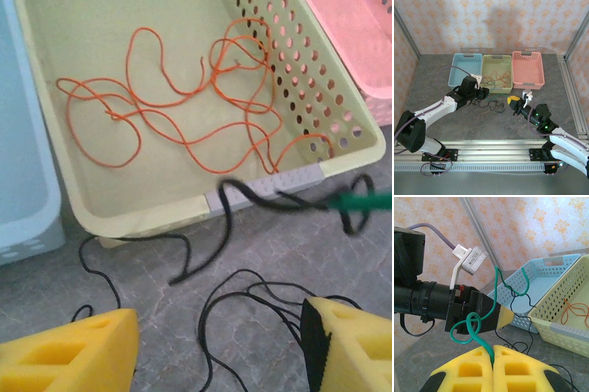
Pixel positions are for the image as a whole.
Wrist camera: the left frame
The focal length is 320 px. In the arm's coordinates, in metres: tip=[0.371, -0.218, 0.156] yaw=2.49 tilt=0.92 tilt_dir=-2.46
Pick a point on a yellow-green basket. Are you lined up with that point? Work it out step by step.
Yellow-green basket: at (284, 175)
Spot straight below the gripper: (158, 332)
Error right in the image ≈ 0.057 m
Error up in the image ≈ 0.084 m
Image right, in the arm's axes = (cos(yaw), sin(yaw)) = (cos(2.49), sin(2.49)) = (-0.795, 0.606)
Image up, in the arm's axes = (-sin(yaw), cos(yaw)) = (-0.606, -0.795)
Move = error right × image right + error up × image up = 0.057 × (-0.795, 0.606) + 0.084 × (-0.606, -0.795) = (-0.096, -0.032) m
New position = tip + move = (0.371, -0.218) + (-0.096, -0.032) = (0.275, -0.250) m
Distance to move = √((-0.096)² + (-0.032)²) = 0.101 m
Lined up (within 0.02 m)? 0.101 ≥ 0.02, so no
